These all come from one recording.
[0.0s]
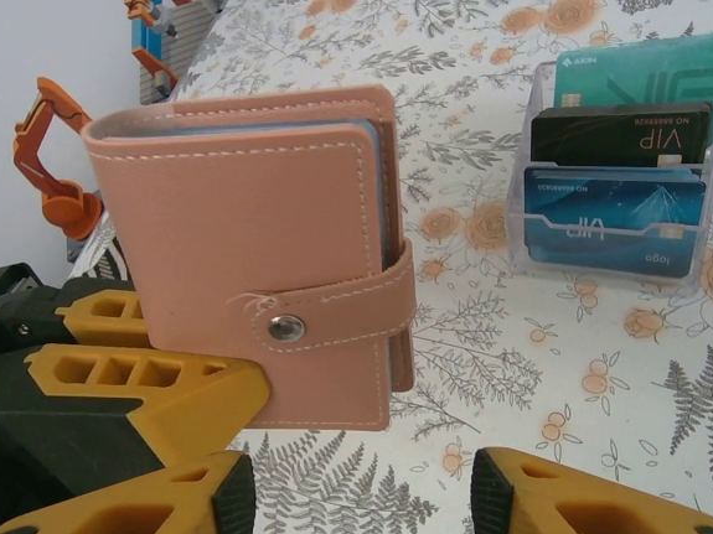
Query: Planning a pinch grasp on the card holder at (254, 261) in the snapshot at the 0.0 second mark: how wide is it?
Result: Roughly 0.075 m
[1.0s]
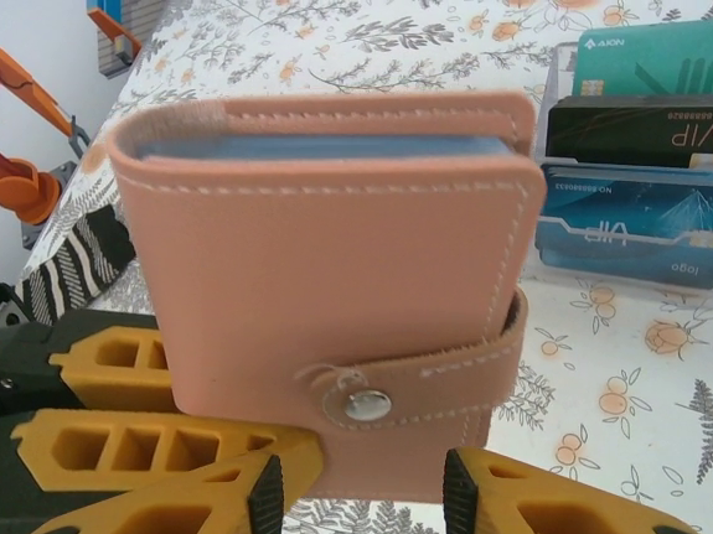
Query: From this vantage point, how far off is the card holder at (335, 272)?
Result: Roughly 0.086 m
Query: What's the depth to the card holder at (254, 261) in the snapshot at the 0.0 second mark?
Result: Roughly 0.125 m
